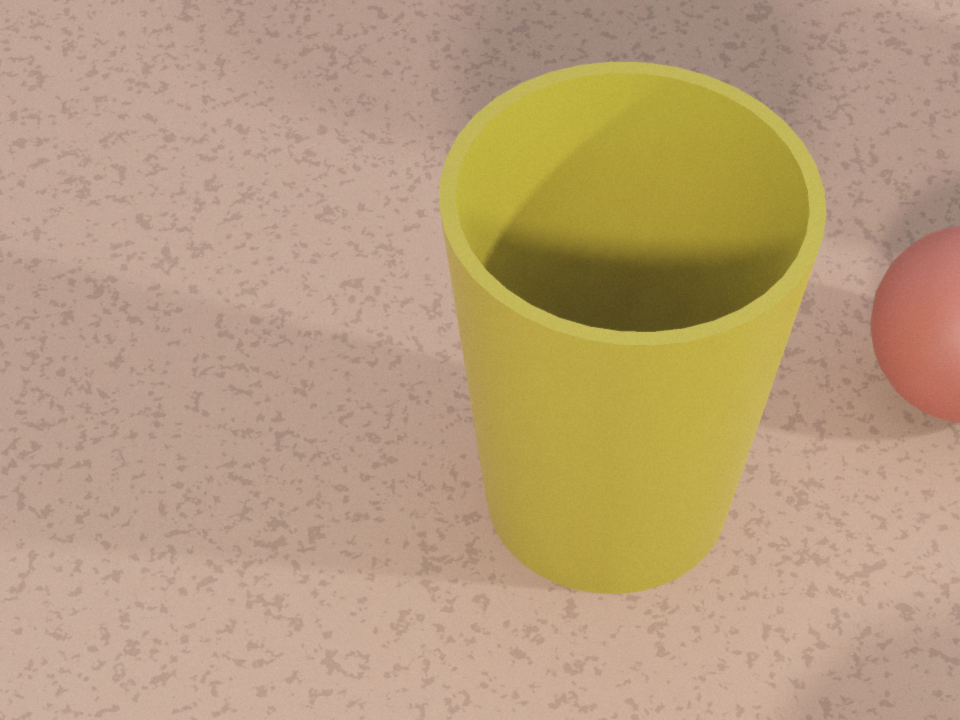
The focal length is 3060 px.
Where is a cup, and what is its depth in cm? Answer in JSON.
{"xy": [625, 250], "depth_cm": 59.8}
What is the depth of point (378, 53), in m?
0.695
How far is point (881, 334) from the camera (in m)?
0.613
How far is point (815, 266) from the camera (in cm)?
65.6
